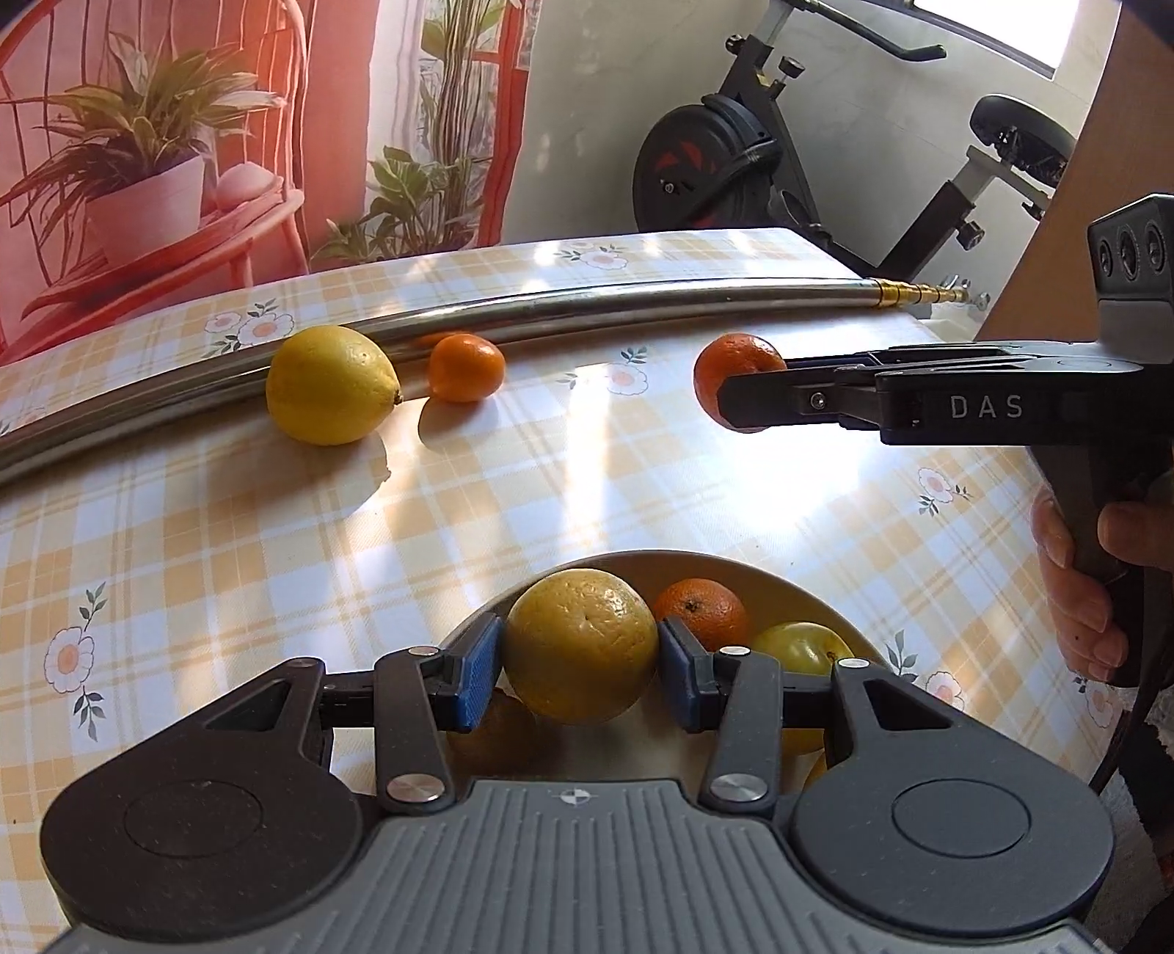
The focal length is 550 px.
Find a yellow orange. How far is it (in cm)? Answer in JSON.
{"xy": [580, 644], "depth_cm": 12.5}
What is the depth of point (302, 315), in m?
0.313
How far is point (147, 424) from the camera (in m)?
0.218
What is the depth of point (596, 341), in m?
0.336
